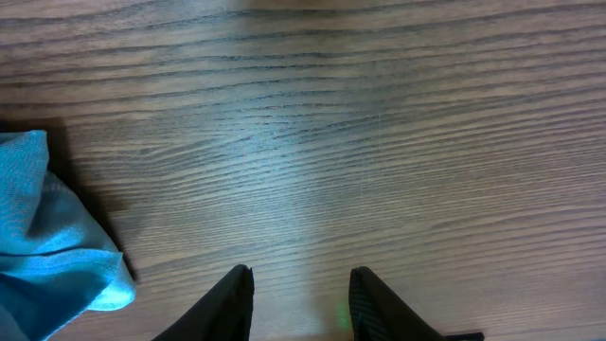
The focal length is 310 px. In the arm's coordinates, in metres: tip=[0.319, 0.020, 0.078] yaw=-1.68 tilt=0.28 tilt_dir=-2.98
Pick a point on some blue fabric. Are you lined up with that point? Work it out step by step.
Blue fabric: at (63, 274)
Spot straight below the gripper: (288, 131)
Offset right in the image ≈ -0.137 m
Offset up in the image ≈ -0.077 m
Image right, in the arm's axes = (cos(yaw), sin(yaw)) = (cos(-1.68), sin(-1.68)) = (-0.109, -0.994)
Image up, in the arm's axes = (-sin(yaw), cos(yaw)) = (0.994, -0.109)
Move = offset right · image right + offset up · image up = -0.137 · (-0.109, -0.994) + (-0.077) · (0.994, -0.109) = (-0.062, 0.145) m
Target = tip + move = (0.319, 0.020) + (-0.062, 0.145) = (0.257, 0.165) m
Distance to move = √((-0.062)² + 0.145²) = 0.158 m
Lined up (within 0.02 m)? 0.158 ≥ 0.02, so no
